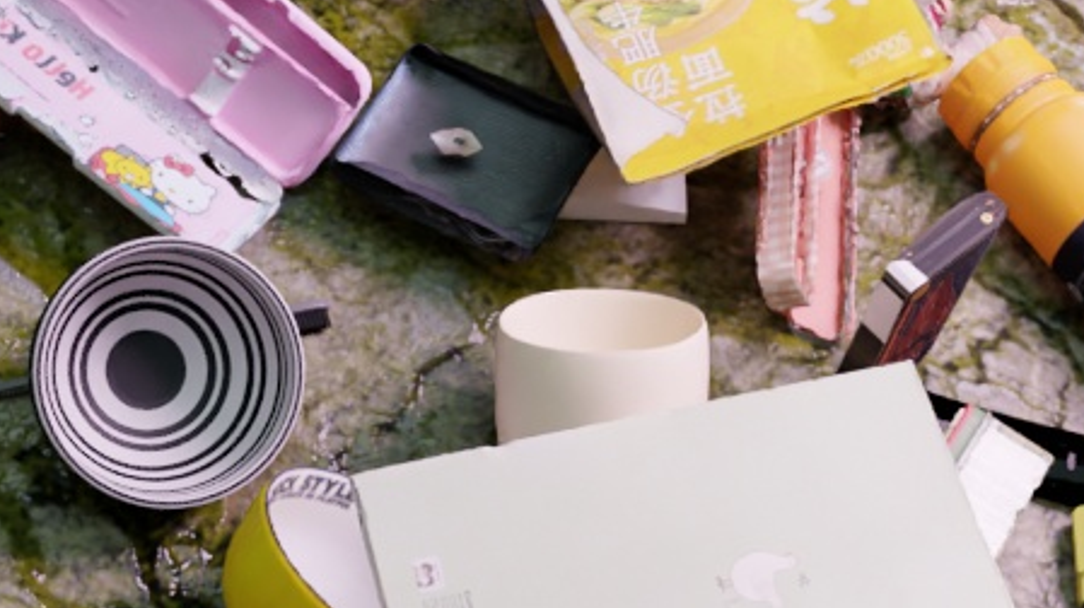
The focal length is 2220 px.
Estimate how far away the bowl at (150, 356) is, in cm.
100.2
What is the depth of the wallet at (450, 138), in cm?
109.0
